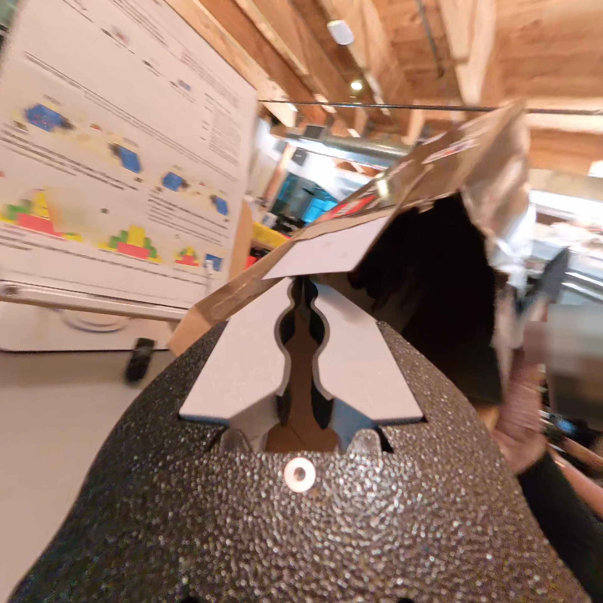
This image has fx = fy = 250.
How far does the point at (336,60) lie from the point of view of this shot? Give it in centimetres.
Close to 391.0 cm.

How much distance separates the camera from the point at (116,341)? Give it in centimetres.
About 39.9 cm.

Which is nearer to the camera, would you say: the point at (584,185) or the point at (558,579)?
The point at (558,579) is closer to the camera.

hey which is further back, the point at (91,335) or the point at (407,130)
Farther: the point at (407,130)

Distance of the point at (252,401) from the lens? Give it in centimetres.
About 6.7 cm from the camera.

distance from the point at (116,341) to the point at (91,335)? Give it in centimetres.
Just about 3.4 cm.

